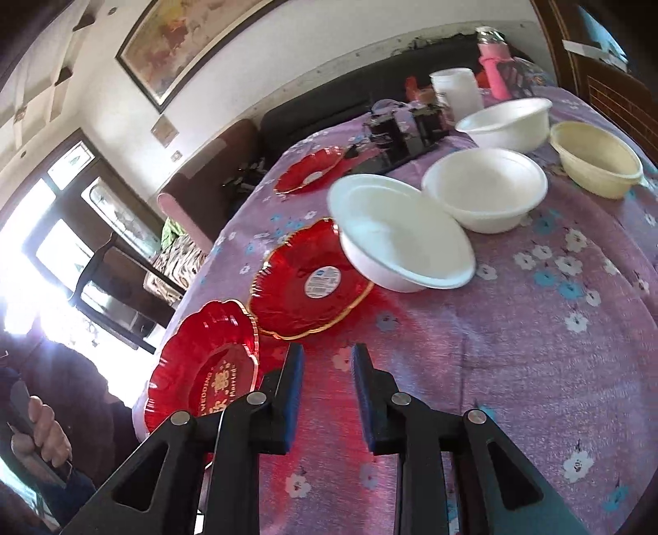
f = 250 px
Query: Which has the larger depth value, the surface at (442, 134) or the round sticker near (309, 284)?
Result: The surface at (442, 134).
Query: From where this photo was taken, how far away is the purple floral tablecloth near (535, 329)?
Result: Depth: 0.139 m.
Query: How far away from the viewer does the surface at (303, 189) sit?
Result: Close to 0.463 m.
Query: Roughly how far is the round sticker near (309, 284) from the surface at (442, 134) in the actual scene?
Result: They're about 0.341 m apart.
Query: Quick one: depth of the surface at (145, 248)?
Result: I'd estimate 2.680 m.
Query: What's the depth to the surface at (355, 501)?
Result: Somewhere near 0.128 m.
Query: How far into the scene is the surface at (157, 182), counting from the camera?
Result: 2.418 m from the camera.
